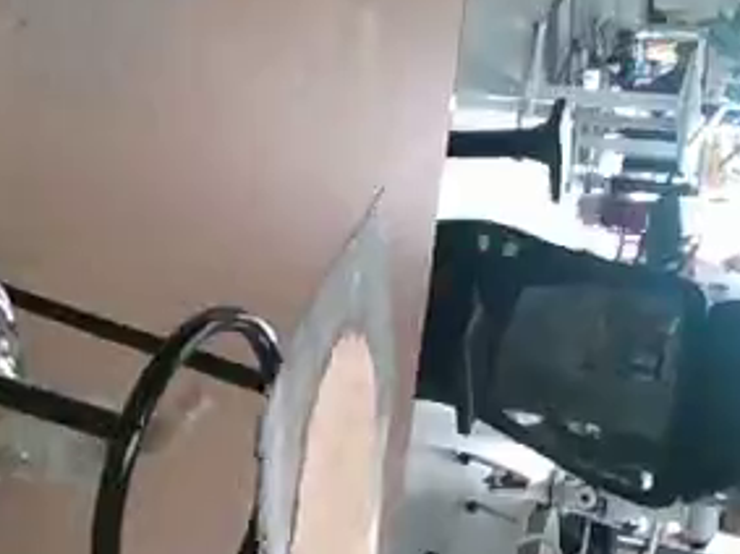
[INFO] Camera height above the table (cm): 23
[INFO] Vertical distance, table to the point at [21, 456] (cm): 8
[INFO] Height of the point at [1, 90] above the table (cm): 0
